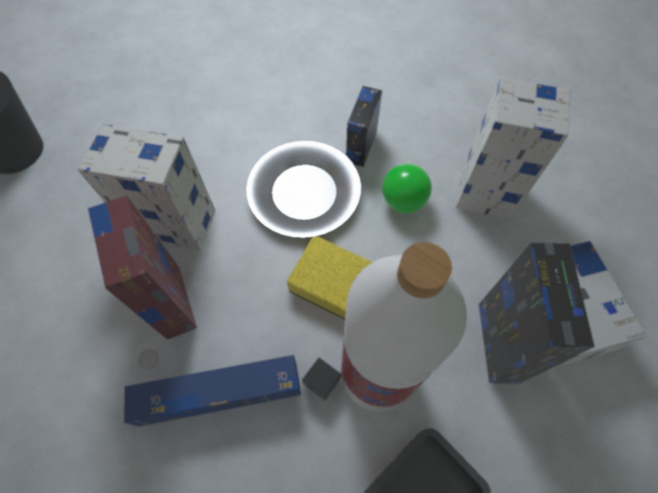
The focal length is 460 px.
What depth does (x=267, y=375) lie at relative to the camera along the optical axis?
1.645 ft

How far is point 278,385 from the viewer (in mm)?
496

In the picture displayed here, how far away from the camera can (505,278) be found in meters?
0.49

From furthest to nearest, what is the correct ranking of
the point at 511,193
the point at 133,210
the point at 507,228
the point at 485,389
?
the point at 507,228, the point at 511,193, the point at 485,389, the point at 133,210

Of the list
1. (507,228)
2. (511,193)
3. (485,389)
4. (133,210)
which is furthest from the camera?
(507,228)

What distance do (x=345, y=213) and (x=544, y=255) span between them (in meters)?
0.27

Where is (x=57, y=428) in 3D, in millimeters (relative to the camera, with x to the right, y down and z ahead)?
(-307, 206, 519)

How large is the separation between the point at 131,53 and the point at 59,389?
55.8cm

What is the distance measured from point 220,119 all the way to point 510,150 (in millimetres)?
435

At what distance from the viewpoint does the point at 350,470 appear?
1.635 feet

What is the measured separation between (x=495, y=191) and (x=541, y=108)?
0.408 feet

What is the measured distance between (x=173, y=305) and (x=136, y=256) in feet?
0.29

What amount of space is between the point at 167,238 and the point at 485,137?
1.365 ft

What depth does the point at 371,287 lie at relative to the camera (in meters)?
0.31

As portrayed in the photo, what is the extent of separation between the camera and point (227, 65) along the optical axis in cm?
77.4

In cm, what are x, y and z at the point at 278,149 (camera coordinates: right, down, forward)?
(-7.5, -14.2, 67.4)

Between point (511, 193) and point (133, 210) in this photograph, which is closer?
point (133, 210)

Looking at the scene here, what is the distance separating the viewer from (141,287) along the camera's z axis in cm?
43.2

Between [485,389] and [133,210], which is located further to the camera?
[485,389]

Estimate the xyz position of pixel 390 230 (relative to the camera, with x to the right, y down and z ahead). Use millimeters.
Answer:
(84, -22, 631)

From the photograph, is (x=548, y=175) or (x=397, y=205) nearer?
(x=397, y=205)

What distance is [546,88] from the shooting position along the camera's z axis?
508 millimetres

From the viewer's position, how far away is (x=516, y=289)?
0.46 m
